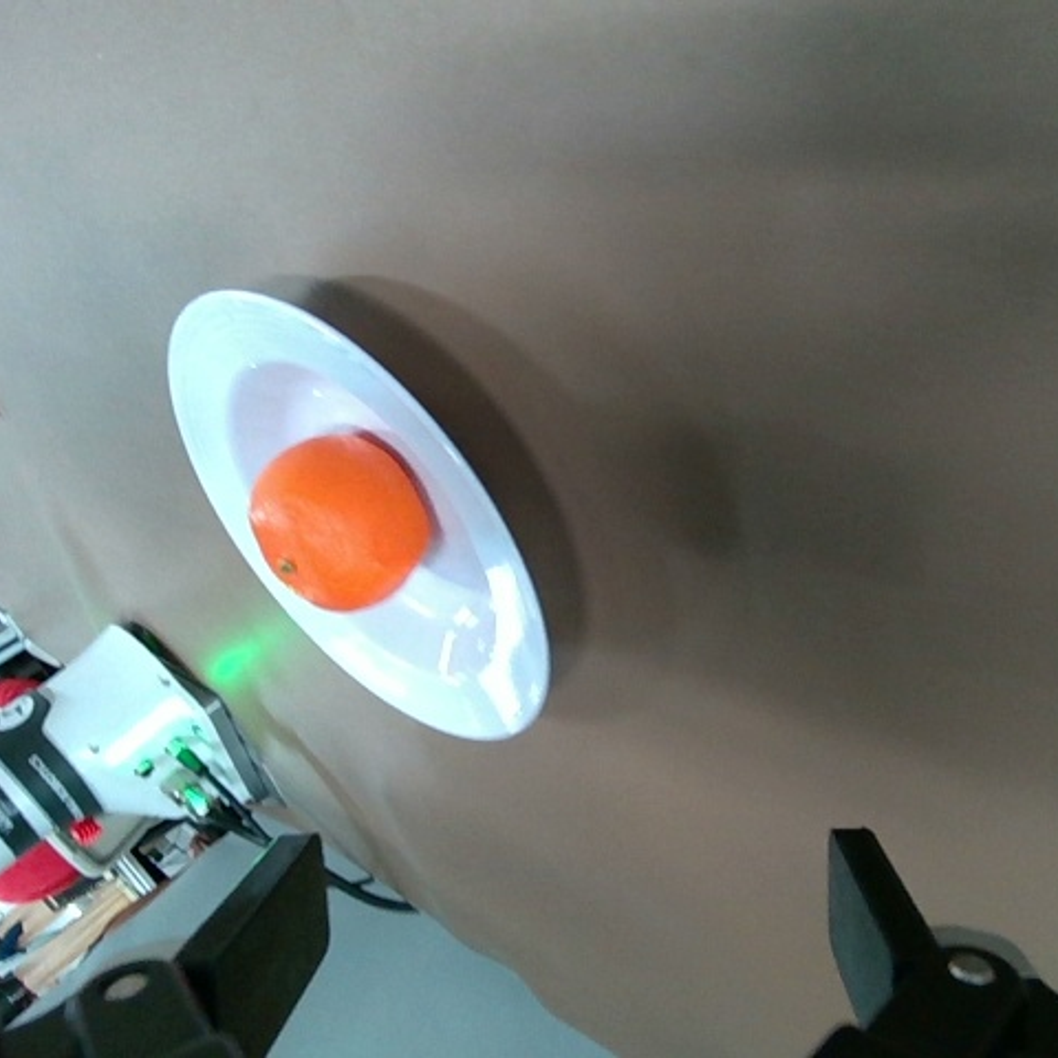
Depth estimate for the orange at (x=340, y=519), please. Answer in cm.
approx. 33 centimetres

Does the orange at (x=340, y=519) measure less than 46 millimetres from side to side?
no

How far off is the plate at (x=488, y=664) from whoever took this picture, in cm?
approx. 37 centimetres

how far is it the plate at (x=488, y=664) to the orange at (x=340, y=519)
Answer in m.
approx. 0.09 metres

